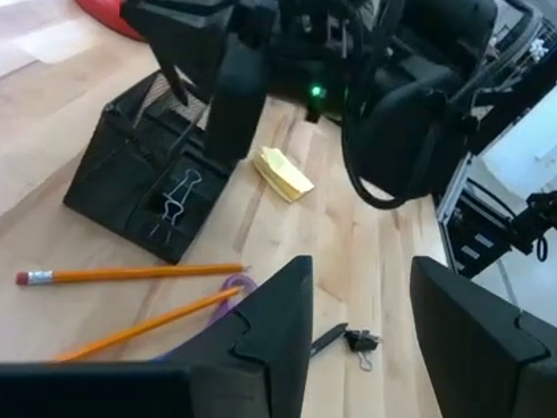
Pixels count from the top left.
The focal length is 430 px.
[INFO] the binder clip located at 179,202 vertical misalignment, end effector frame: 0.074 metres down
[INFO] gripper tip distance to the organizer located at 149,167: 0.301 metres
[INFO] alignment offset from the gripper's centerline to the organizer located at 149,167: 0.160 metres left / 0.043 metres down
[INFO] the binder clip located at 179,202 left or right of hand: Left
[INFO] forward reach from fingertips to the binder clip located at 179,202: 0.252 metres
